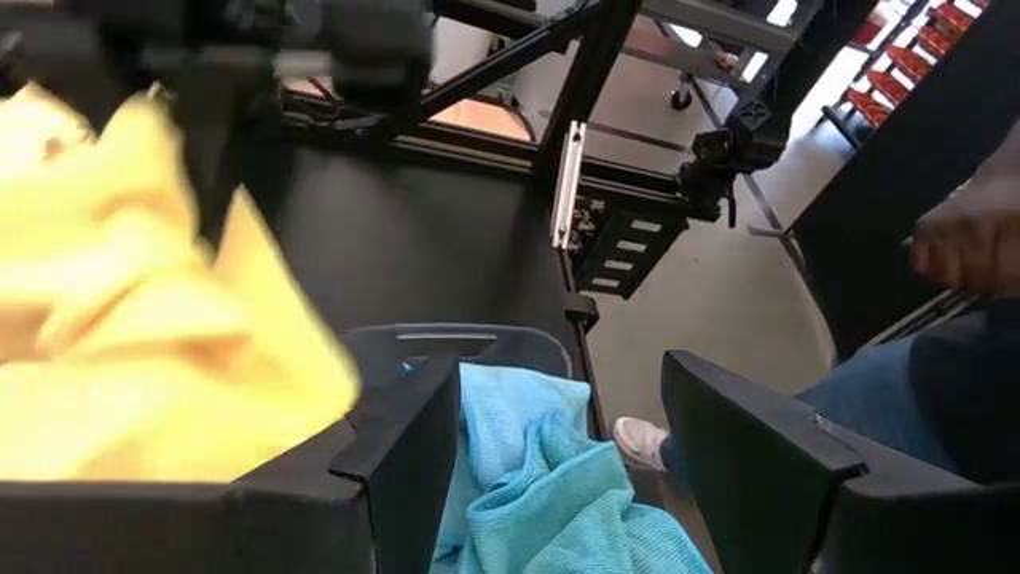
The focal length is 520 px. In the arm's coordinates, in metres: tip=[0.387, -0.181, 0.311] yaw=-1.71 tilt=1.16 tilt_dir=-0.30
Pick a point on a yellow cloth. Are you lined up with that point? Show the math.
Yellow cloth: at (144, 369)
Going straight down, the gripper lands: below the picture
Offset right in the picture ≈ -0.099 m
Offset up in the picture ≈ 0.021 m
Picture right, in the arm's axes = (cos(yaw), sin(yaw)) = (cos(-1.71), sin(-1.71)) = (-0.139, -0.990)
Picture up, in the arm's axes = (-sin(yaw), cos(yaw)) = (0.990, -0.139)
Move = offset right · picture right + offset up · picture up = -0.099 · (-0.139, -0.990) + 0.021 · (0.990, -0.139) = (0.035, 0.095) m
New position = tip + move = (0.387, -0.181) + (0.035, 0.095) = (0.422, -0.086) m
Length of the move = √(0.035² + 0.095²) = 0.101 m
Lined up (within 0.02 m)? 0.101 ≥ 0.02, so no
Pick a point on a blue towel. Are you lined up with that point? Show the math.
Blue towel: at (550, 520)
Going straight down, the gripper lands: below the picture
Offset right in the picture ≈ 0.071 m
Offset up in the picture ≈ 0.043 m
Picture right, in the arm's axes = (cos(yaw), sin(yaw)) = (cos(-1.71), sin(-1.71)) = (-0.139, -0.990)
Picture up, in the arm's axes = (-sin(yaw), cos(yaw)) = (0.990, -0.139)
Move = offset right · picture right + offset up · picture up = 0.071 · (-0.139, -0.990) + 0.043 · (0.990, -0.139) = (0.033, -0.076) m
New position = tip + move = (0.387, -0.181) + (0.033, -0.076) = (0.420, -0.257) m
Length of the move = √(0.033² + (-0.076)²) = 0.083 m
Lined up (within 0.02 m)? 0.083 ≥ 0.02, so no
